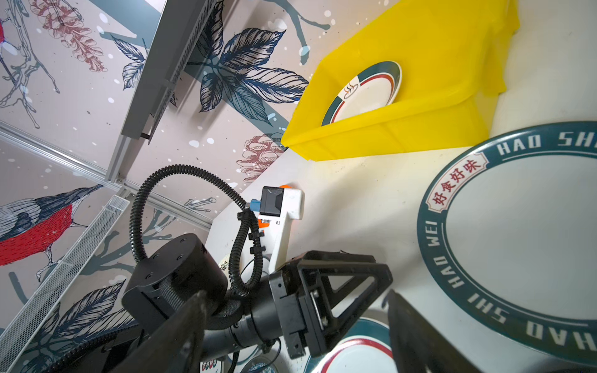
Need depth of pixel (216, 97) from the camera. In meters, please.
approximately 0.615 meters
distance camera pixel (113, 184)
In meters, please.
approximately 0.801 meters
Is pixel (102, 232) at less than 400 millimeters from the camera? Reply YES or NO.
NO
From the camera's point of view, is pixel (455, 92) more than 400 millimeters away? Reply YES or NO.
NO
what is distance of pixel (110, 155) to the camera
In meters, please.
approximately 0.751 meters
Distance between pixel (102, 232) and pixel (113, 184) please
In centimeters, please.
approximately 19.2 centimeters
